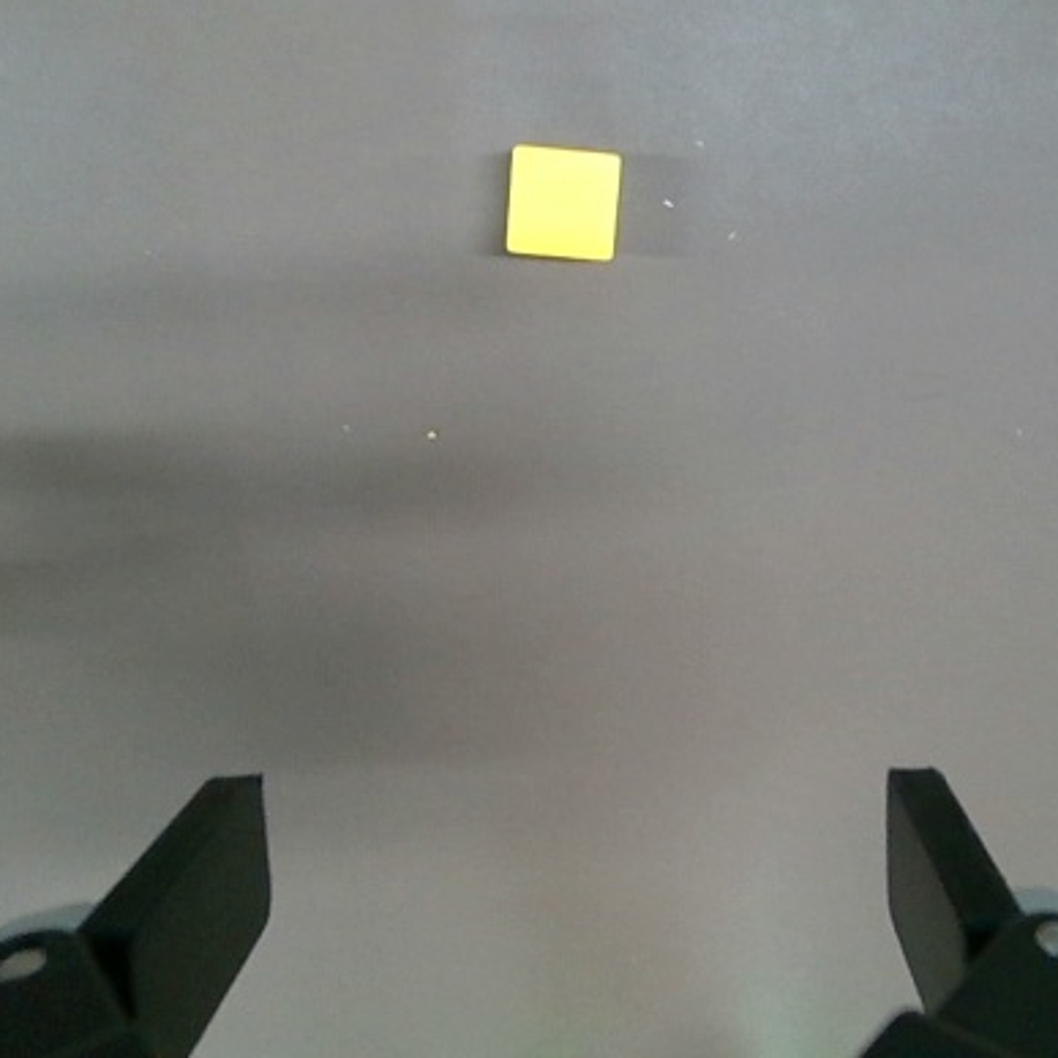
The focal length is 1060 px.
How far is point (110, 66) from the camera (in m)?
0.509
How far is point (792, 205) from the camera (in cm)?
53.3
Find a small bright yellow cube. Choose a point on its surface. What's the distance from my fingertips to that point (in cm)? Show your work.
Where the fingertips would meet: pixel (577, 792), depth ≈ 16.4 cm
Small bright yellow cube: pixel (565, 192), depth ≈ 48.2 cm
Ahead = object depth − fingertip depth = 48.2 − 16.4 = 31.8 cm
Right of the fingertips ≈ -2.6 cm
Down from the fingertips ≈ -15.8 cm
Distance = √(ahead² + right² + down²) = √(31.8² + (-2.6)² + (-15.8)²) = 35.6 cm
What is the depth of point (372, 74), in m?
0.513
